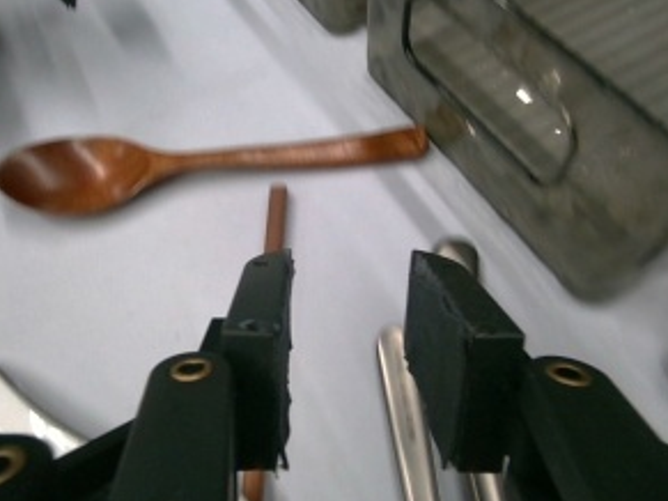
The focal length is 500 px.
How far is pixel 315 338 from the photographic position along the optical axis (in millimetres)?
177

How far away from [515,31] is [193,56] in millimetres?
174

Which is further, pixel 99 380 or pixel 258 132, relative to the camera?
pixel 258 132

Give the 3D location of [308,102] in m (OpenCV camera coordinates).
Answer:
(-0.012, -0.070, 0.236)

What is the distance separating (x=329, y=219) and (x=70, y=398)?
11.7 cm

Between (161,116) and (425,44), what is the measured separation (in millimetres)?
129

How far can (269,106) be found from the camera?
236 millimetres

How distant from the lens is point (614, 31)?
245 millimetres

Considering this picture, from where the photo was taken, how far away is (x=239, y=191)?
21.2 centimetres

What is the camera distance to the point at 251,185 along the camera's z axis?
0.699 ft

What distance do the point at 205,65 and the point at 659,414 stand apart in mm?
241

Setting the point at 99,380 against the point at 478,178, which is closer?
the point at 99,380

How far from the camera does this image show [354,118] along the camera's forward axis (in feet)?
0.747

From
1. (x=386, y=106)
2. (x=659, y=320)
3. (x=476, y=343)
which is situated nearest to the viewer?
(x=476, y=343)

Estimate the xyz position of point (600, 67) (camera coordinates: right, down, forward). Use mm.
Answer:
(120, -83, 234)

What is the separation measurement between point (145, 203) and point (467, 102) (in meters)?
0.137

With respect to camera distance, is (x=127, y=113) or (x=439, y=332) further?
(x=127, y=113)

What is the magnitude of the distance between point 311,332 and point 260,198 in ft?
0.209

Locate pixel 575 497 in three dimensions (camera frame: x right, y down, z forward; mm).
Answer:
(24, 25, 52)

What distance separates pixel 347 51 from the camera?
25.1cm

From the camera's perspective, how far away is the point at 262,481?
0.154 metres

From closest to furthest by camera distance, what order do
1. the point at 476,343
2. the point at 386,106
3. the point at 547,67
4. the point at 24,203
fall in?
the point at 476,343 → the point at 547,67 → the point at 24,203 → the point at 386,106

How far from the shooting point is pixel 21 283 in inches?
7.74
